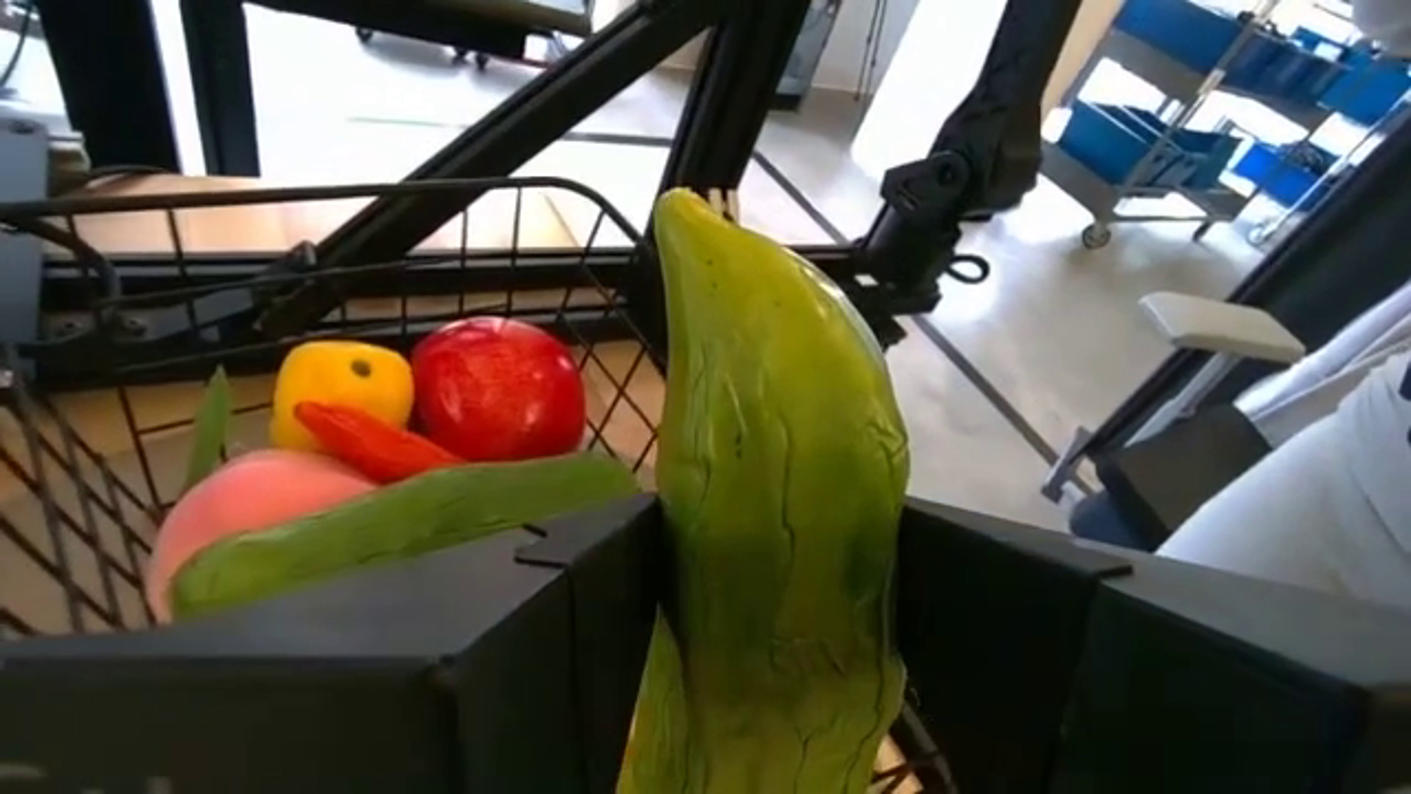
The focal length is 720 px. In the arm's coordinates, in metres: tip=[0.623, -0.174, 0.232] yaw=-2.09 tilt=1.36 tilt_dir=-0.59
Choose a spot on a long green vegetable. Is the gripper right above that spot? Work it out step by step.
Long green vegetable: at (770, 442)
Going straight down, the gripper lands at: (777, 529)
Gap right in the picture ~ -0.009 m
Gap up in the picture ~ -0.005 m, ignoring height (the point only appears above the landing spot because of the viewpoint)
Picture right, in the arm's axes = (cos(yaw), sin(yaw)) = (cos(-2.09), sin(-2.09)) = (-0.496, -0.868)
Picture up, in the arm's axes = (-sin(yaw), cos(yaw)) = (0.868, -0.496)
Move = gap right * picture right + gap up * picture up = -0.009 * (-0.496, -0.868) + (-0.005) * (0.868, -0.496) = (0.000, 0.010) m
Goal = tip + move = (0.623, -0.174) + (0.000, 0.010) = (0.623, -0.164) m
Distance to move = sqrt(0.000**2 + 0.010**2) = 0.010 m
Lined up (within 0.02 m)? 0.010 < 0.02, so yes
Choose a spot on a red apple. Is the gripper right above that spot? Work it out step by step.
Red apple: at (497, 387)
Going straight down, the gripper lands at: (777, 529)
Gap right in the picture ~ -0.070 m
Gap up in the picture ~ 0.164 m
Picture right, in the arm's axes = (cos(yaw), sin(yaw)) = (cos(-2.09), sin(-2.09)) = (-0.496, -0.868)
Picture up, in the arm's axes = (-sin(yaw), cos(yaw)) = (0.868, -0.496)
Move = gap right * picture right + gap up * picture up = -0.070 * (-0.496, -0.868) + 0.164 * (0.868, -0.496) = (0.177, -0.021) m
Goal = tip + move = (0.623, -0.174) + (0.177, -0.021) = (0.800, -0.195) m
Distance to move = sqrt(0.177**2 + (-0.021)**2) = 0.178 m
Lined up (within 0.02 m)? 0.178 >= 0.02, so no
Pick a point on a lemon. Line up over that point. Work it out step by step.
Lemon: at (342, 380)
Going straight down, the gripper lands at: (777, 529)
Gap right in the picture ~ -0.121 m
Gap up in the picture ~ 0.142 m
Picture right, in the arm's axes = (cos(yaw), sin(yaw)) = (cos(-2.09), sin(-2.09)) = (-0.496, -0.868)
Picture up, in the arm's axes = (-sin(yaw), cos(yaw)) = (0.868, -0.496)
Move = gap right * picture right + gap up * picture up = -0.121 * (-0.496, -0.868) + 0.142 * (0.868, -0.496) = (0.183, 0.035) m
Goal = tip + move = (0.623, -0.174) + (0.183, 0.035) = (0.806, -0.139) m
Distance to move = sqrt(0.183**2 + 0.035**2) = 0.186 m
Lined up to begin with (within 0.02 m)? 0.186 >= 0.02, so no
